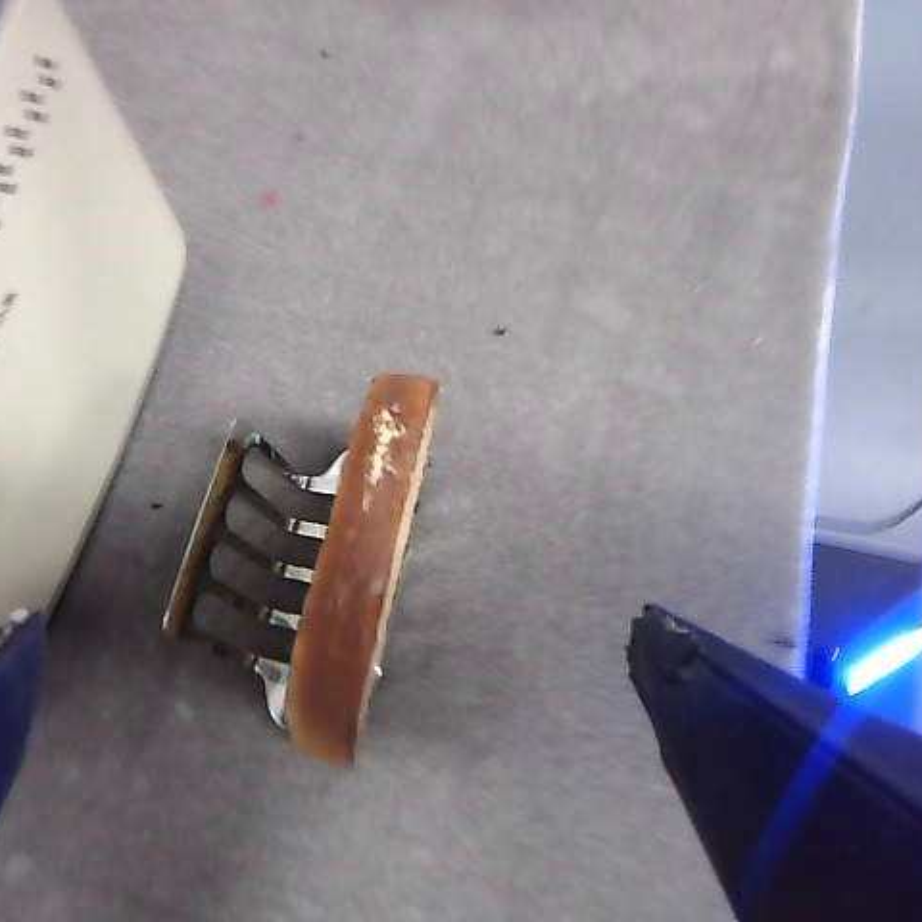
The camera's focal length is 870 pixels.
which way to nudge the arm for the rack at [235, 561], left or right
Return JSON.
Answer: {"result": "left"}
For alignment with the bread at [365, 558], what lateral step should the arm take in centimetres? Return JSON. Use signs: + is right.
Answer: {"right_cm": 0.6}
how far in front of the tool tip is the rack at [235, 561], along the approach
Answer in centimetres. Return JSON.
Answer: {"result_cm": 20.8}
